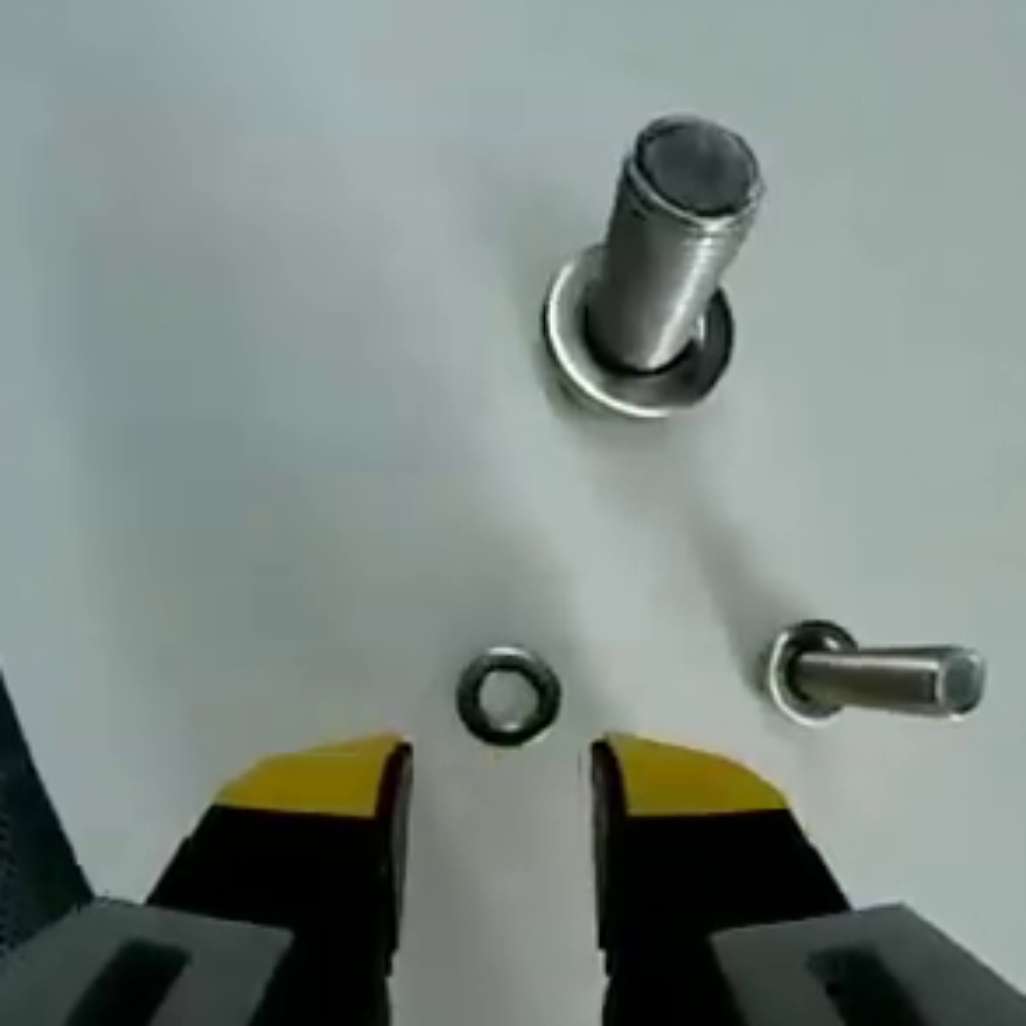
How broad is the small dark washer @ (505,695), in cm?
2.1 cm
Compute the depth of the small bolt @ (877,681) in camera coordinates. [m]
0.094 m
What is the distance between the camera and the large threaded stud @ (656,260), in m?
0.103 m
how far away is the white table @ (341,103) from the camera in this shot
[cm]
18.1 cm
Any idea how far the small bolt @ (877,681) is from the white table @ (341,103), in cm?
17.7 cm
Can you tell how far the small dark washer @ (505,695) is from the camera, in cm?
13.8 cm
